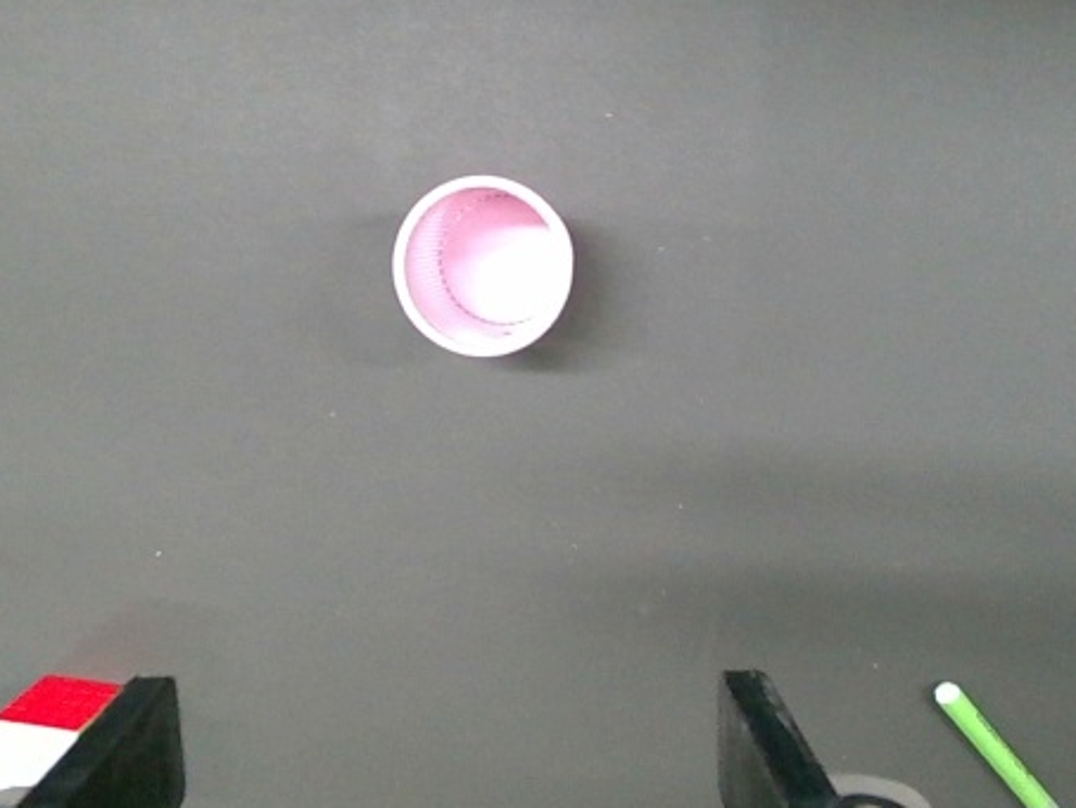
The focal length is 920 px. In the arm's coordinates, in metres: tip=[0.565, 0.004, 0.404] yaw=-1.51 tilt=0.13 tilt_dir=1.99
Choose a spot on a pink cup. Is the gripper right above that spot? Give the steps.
Pink cup: at (485, 250)
Where the gripper would land: (574, 398)
Offset right in the image ≈ -0.052 m
Offset up in the image ≈ 0.091 m
Image right, in the arm's axes = (cos(yaw), sin(yaw)) = (cos(-1.51), sin(-1.51)) = (0.061, -0.998)
Image up, in the arm's axes = (-sin(yaw), cos(yaw)) = (0.998, 0.061)
Move = offset right × image right + offset up × image up = -0.052 × (0.061, -0.998) + 0.091 × (0.998, 0.061) = (0.088, 0.057) m
New position = tip + move = (0.565, 0.004) + (0.088, 0.057) = (0.653, 0.061) m
Distance to move = √(0.088² + 0.057²) = 0.105 m
Lined up (within 0.02 m)? 0.105 ≥ 0.02, so no
